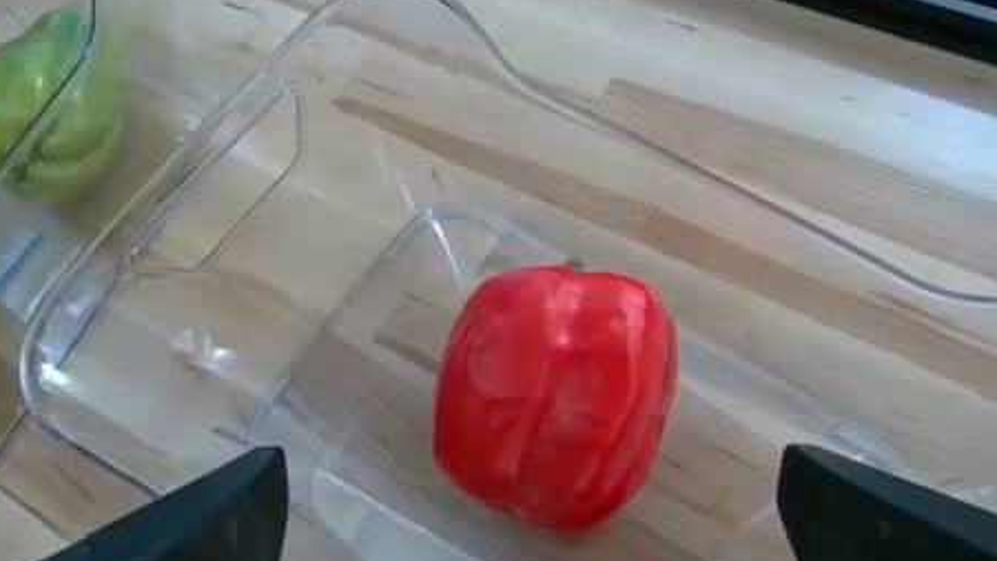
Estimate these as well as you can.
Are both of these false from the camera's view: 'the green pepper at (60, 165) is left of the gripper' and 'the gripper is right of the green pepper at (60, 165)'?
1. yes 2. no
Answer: 2. no
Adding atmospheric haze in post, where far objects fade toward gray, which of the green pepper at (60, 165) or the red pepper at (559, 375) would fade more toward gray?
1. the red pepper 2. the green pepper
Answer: 2. the green pepper
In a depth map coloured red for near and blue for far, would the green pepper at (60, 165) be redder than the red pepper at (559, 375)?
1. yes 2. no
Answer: 2. no
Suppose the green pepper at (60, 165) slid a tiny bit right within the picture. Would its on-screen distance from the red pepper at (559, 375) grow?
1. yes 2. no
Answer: 2. no
